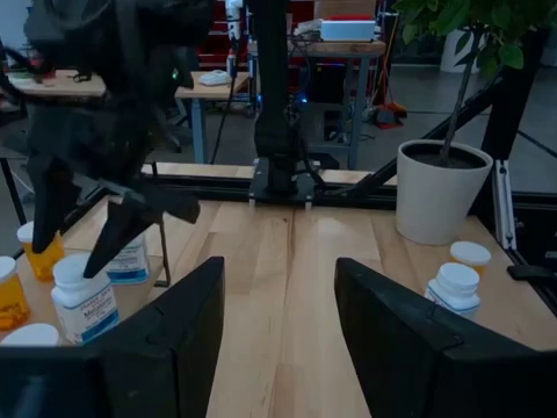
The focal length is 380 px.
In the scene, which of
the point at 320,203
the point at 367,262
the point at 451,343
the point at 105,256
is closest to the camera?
the point at 451,343

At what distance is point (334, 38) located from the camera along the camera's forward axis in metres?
2.303

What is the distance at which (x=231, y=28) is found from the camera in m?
2.368

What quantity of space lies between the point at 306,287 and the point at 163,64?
1.112 feet

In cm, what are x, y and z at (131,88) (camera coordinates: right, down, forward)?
(-12.0, -9.8, 29.8)

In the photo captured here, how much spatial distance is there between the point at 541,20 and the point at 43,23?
0.500 metres

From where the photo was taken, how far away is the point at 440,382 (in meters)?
0.061

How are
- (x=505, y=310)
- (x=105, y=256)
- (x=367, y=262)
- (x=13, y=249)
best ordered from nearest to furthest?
(x=105, y=256)
(x=505, y=310)
(x=367, y=262)
(x=13, y=249)

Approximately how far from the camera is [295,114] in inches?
25.71

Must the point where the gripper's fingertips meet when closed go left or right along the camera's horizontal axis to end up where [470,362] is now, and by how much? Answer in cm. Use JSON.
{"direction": "right", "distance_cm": 2.6}

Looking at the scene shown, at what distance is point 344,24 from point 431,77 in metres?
4.086

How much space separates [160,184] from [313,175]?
326 mm

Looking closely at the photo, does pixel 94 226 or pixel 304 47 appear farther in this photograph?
pixel 304 47

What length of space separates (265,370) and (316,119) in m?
3.107

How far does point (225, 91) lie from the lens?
2.147m

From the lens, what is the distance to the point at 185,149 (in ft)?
10.930

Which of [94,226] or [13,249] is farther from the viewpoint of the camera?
[13,249]

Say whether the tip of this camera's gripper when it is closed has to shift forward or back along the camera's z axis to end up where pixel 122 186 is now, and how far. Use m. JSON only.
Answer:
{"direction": "forward", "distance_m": 0.204}

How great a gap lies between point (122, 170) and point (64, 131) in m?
0.057

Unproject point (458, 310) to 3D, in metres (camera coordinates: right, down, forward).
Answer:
(0.192, 0.109, 0.414)

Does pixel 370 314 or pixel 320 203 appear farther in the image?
pixel 320 203

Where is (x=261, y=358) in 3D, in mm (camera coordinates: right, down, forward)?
(-19, 165, 414)

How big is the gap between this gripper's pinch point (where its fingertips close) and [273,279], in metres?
0.433

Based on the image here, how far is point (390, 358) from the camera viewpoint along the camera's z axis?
7.6 centimetres

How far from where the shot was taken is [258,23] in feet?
1.804

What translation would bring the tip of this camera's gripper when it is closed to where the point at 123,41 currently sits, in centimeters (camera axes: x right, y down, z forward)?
(-11.8, -14.6, 16.3)

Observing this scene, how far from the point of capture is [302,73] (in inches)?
126.74
